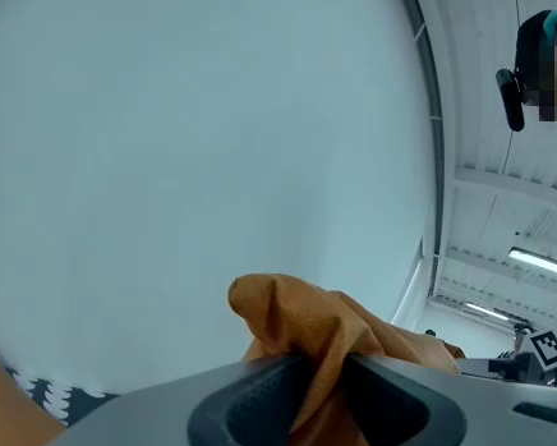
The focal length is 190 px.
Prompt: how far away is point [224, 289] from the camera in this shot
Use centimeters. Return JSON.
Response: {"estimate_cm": 39.4}

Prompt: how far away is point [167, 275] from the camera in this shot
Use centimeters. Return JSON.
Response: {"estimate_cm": 32.2}

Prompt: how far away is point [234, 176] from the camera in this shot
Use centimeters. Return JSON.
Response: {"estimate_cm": 38.0}

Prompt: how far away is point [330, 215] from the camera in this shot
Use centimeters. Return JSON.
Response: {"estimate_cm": 58.5}

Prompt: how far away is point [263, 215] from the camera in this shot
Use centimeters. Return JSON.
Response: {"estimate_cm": 43.6}

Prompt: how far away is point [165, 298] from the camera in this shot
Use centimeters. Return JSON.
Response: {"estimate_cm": 32.1}

